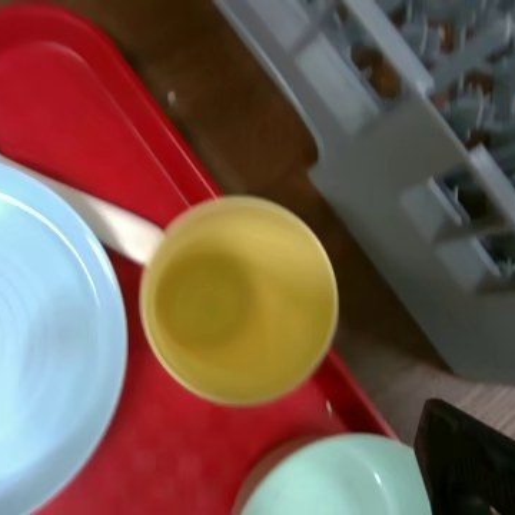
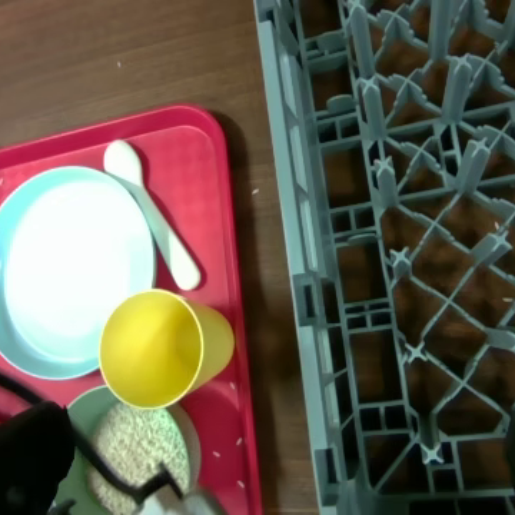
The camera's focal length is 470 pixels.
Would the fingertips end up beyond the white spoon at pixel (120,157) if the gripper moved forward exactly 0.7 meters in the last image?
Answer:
yep
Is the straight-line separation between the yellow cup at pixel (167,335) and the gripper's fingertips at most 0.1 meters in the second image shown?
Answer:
nope
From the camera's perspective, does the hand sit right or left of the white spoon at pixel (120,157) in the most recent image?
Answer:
right
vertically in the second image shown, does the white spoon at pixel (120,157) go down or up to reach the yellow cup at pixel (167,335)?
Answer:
down
